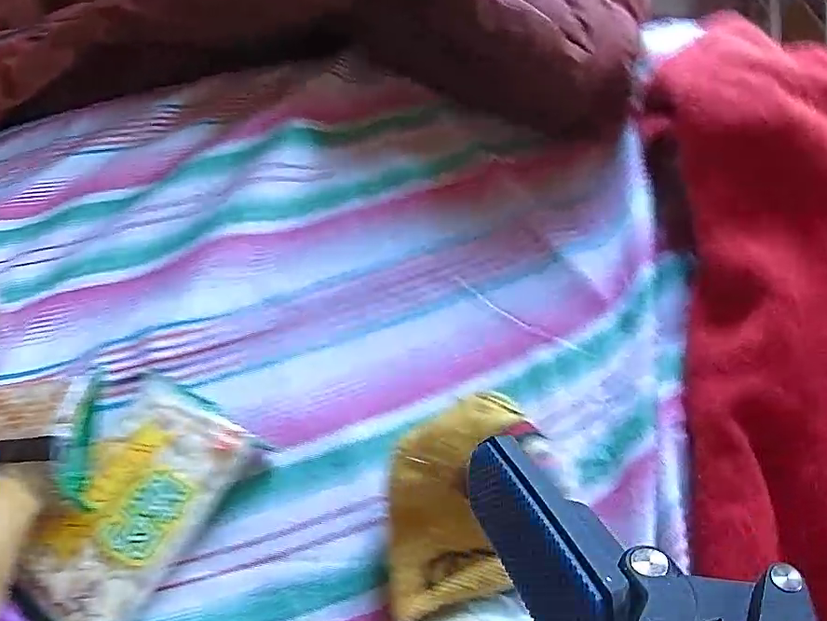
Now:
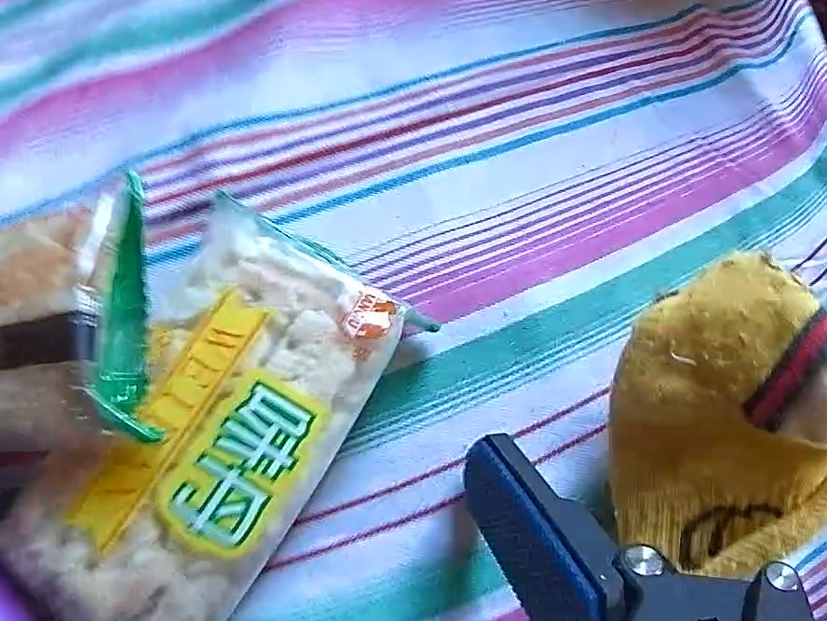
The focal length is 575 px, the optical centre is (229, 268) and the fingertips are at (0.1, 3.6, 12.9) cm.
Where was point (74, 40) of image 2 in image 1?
[68, 258]
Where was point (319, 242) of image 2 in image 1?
[210, 400]
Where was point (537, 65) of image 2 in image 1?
[383, 277]
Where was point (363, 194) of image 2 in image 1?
[243, 371]
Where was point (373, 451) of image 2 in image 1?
[233, 522]
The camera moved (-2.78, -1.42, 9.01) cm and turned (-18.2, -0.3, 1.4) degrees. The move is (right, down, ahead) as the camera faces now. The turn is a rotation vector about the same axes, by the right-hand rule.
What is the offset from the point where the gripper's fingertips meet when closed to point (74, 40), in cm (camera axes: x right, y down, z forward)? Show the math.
Same point in image 1: (68, 258)
Lens distortion: too large to triangulate
Depth by eye ≈ 18.4 cm
Right of the camera ≈ -5.4 cm
Down from the camera ≈ -8.0 cm
From the fingertips = (right, down, depth) - fingertips = (-5.4, -8.0, 18.4) - (0.1, 3.6, 12.9) = (-5.5, -11.6, 5.5) cm
Is that point where the fingertips would close? no
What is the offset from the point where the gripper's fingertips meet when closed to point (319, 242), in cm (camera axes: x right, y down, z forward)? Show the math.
Same point in image 1: (210, 400)
Lens distortion: small
Without the rotation = (210, 400) rotated by (18.2, 0.3, -1.4) degrees = (214, 215)
Disparity in x = 214 - 319 = -105 px
Pixels from centre = 214 - 229 = -15 px
Depth = (focal length · move right - pixels from centre · move ahead) / disparity = (575 · (-2.78) - (-15) · 9.01) / (-105) = (-1598.5 - (-135.15)) / (-105) = -1463.35 / (-105) = 13.9 cm
Right of the camera = (x - centre x) · depth / focal length = (319 - 229) · 13.9 / 575 = 2.2 cm
Down from the camera = (y - centre y) · depth / focal length = (242 - 268) · 13.9 / 575 = -0.6 cm
From the fingertips = (right, down, depth) - fingertips = (2.2, -0.6, 13.9) - (0.1, 3.6, 12.9) = (2.1, -4.2, 1.0) cm
Is that point where the fingertips would close? no
